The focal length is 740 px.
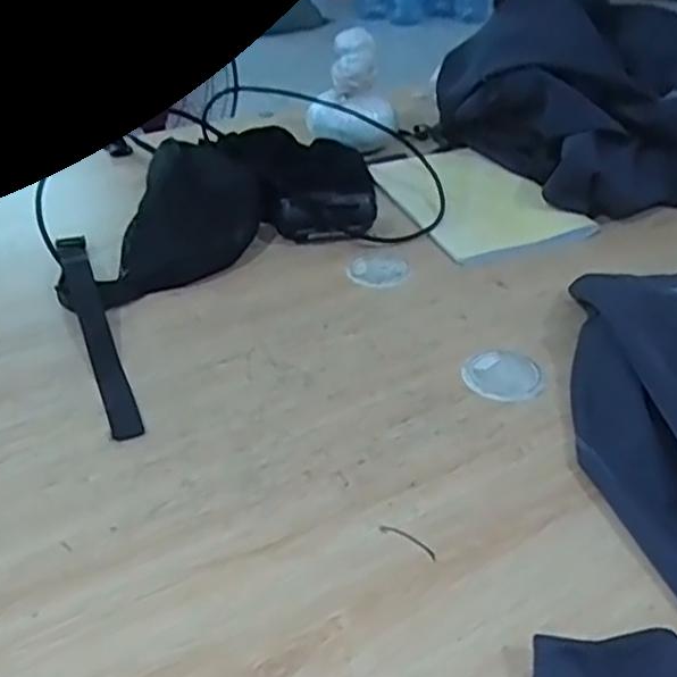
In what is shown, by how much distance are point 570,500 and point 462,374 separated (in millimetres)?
154

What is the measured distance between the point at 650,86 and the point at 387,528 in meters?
0.666

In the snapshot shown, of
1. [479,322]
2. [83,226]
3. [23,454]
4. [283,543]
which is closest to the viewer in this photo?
[283,543]

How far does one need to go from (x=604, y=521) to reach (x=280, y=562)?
21.5 cm

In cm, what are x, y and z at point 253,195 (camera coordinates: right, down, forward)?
(-9.4, -15.9, 82.6)

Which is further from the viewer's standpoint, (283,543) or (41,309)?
(41,309)

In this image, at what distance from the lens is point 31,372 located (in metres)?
0.627

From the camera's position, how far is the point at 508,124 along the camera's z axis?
90.4 cm

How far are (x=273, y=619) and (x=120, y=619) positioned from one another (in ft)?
0.295

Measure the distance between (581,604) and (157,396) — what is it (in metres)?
0.349

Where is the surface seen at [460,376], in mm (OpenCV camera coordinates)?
(102, 32, 620)

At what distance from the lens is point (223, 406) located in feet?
1.949

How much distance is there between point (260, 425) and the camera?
1.889ft

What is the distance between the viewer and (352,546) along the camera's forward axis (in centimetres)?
47.7

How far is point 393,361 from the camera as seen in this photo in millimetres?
634

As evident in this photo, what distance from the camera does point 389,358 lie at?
2.095 feet

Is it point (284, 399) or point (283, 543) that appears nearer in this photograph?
point (283, 543)

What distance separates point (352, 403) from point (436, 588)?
17.9 centimetres

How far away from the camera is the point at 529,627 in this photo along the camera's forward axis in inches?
16.84

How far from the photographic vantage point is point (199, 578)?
18.04 inches

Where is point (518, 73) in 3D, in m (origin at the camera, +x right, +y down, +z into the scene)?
(0.209, -0.307, 0.858)

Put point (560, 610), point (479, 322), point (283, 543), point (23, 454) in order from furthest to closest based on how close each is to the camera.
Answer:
point (479, 322), point (23, 454), point (283, 543), point (560, 610)
